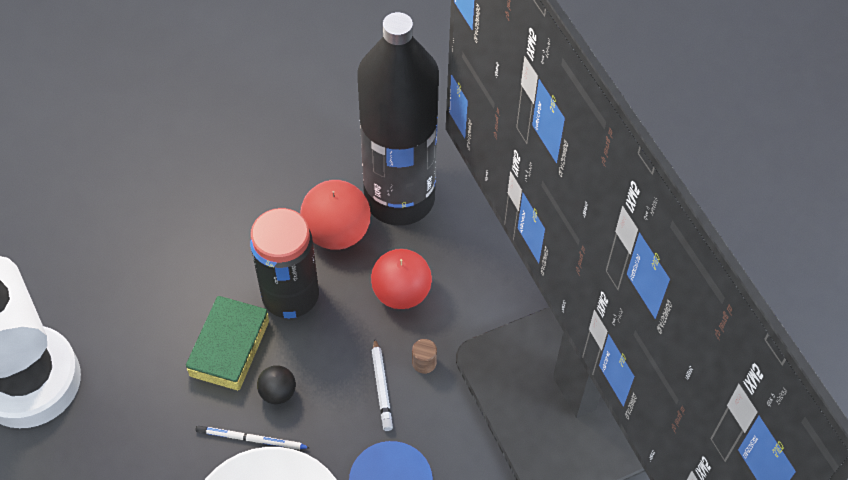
the ball at (x=276, y=384) depth (feet): 4
real distance the bottle at (x=398, y=124) to the pencil at (x=382, y=387) (feet): 1
the sponge at (x=227, y=343) camera distance (feet): 4
